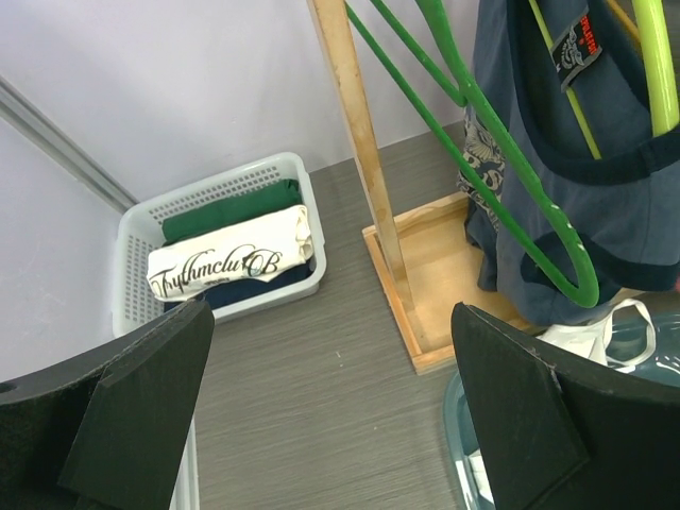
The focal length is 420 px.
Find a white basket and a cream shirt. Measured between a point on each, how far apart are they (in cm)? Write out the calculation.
White basket: pixel (131, 276), depth ≈ 70.2 cm
Cream shirt: pixel (228, 260), depth ≈ 63.8 cm
Offset across the image ≈ 18.6 cm
Depth offset = 70.2 − 63.8 = 6.4 cm
Straight-line distance = √(offset across the image² + depth offset²) = √(18.6² + 6.4²) = 19.7 cm
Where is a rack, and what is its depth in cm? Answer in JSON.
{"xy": [356, 128], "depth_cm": 30.9}
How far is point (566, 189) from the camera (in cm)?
28.2
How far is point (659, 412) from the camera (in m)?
0.06
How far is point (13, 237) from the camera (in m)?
0.52
